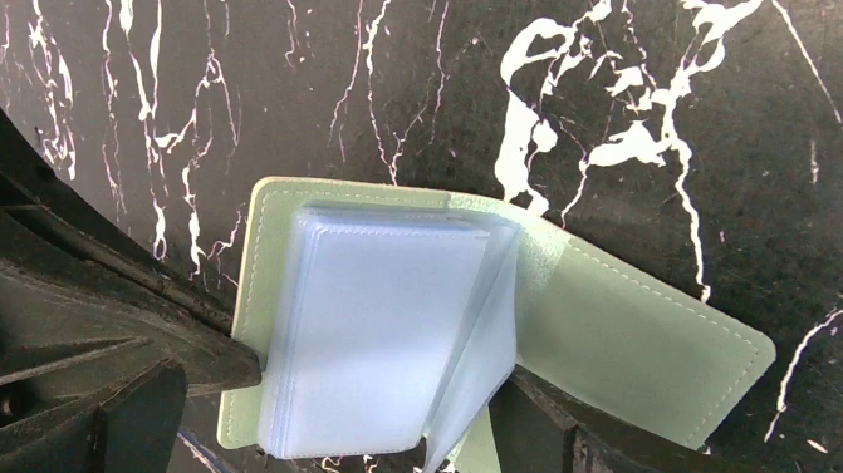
approach-axis distance from the gripper tips to the sage-green cover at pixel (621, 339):
0.5 in
the sage-green cover horizontal side vs hand:
Right
